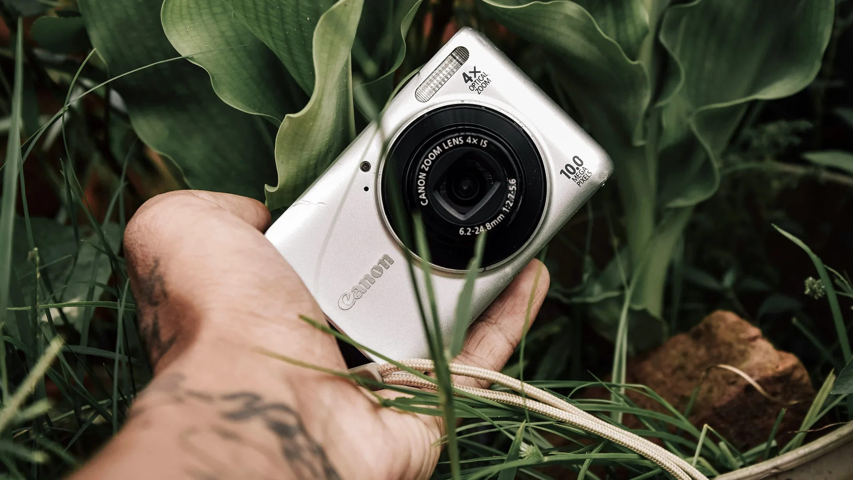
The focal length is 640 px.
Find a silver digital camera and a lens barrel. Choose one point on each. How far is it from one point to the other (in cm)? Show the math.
Silver digital camera: at (453, 187), depth ≈ 21.1 cm
Lens barrel: at (465, 185), depth ≈ 21.2 cm
Difference in the image plane ≈ 0.4 cm
Depth difference = 21.2 - 21.1 = 0.1 cm
Total distance = √(difference in the image plane² + depth difference²) = √(0.4² + 0.1²) = 0.4 cm
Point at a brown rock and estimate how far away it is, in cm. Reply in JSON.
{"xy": [726, 384], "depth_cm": 23.2}
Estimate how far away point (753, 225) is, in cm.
29.8
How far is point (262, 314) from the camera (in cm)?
17.0
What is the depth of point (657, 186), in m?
0.246
